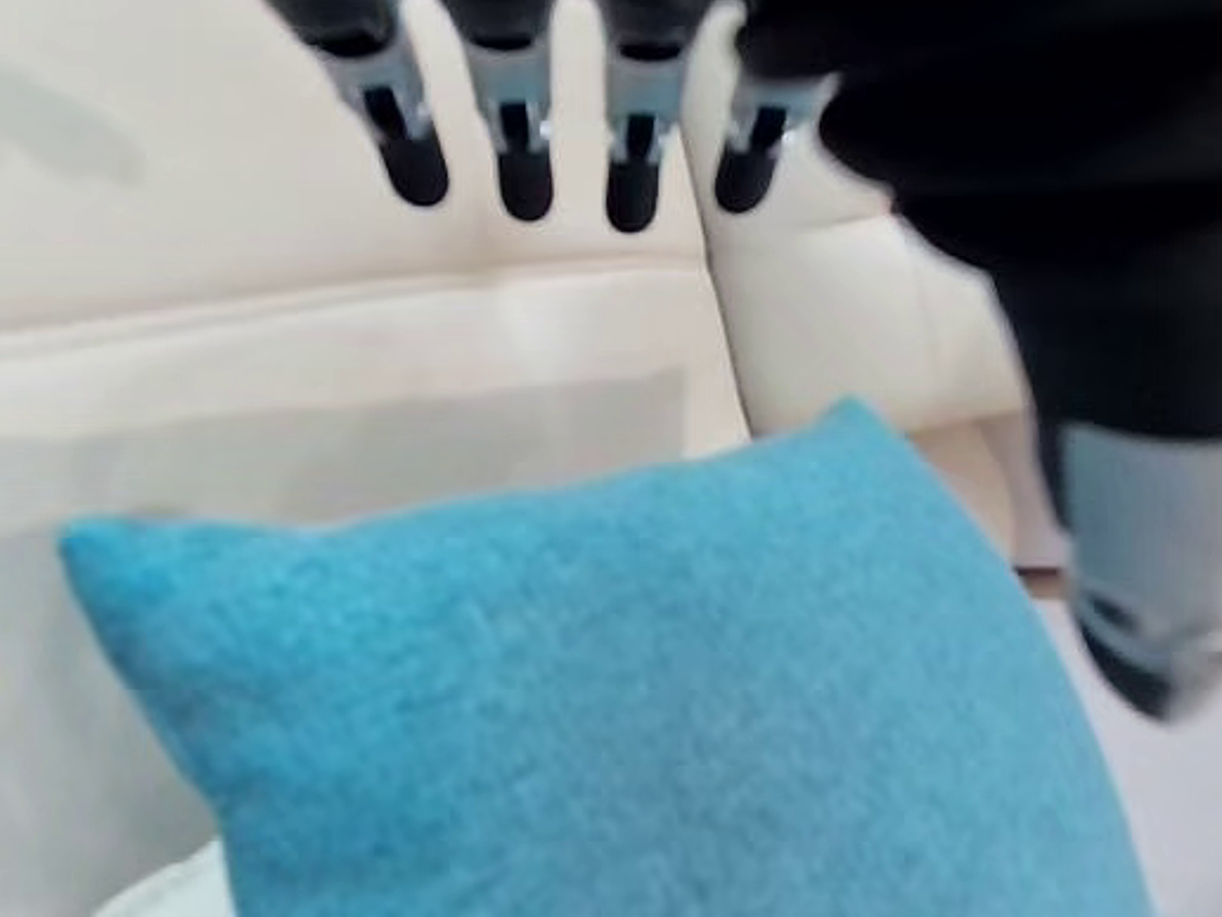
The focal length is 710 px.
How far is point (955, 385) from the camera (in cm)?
55.2
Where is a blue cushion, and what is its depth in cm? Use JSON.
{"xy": [626, 693], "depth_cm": 12.3}
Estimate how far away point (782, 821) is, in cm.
12.0
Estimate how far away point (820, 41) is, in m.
0.066
